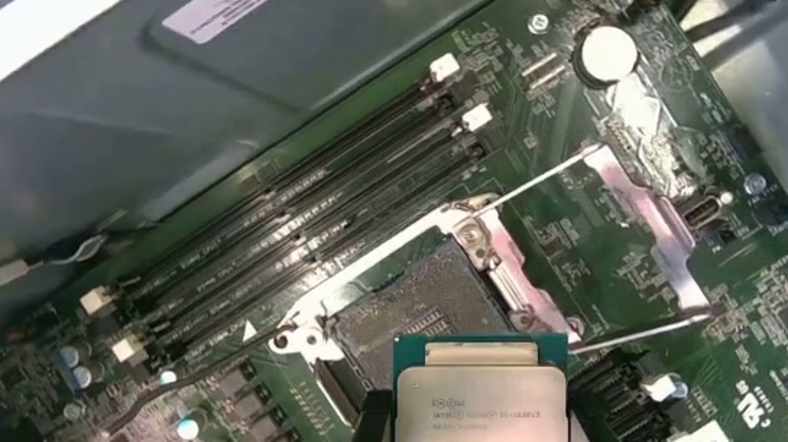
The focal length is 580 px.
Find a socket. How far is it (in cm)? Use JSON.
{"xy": [418, 315], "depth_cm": 21.4}
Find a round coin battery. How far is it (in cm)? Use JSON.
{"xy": [609, 54], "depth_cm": 20.9}
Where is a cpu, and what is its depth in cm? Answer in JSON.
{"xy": [480, 426], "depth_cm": 14.4}
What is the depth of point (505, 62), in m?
0.215
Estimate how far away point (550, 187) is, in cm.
21.6
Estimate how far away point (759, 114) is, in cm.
22.8
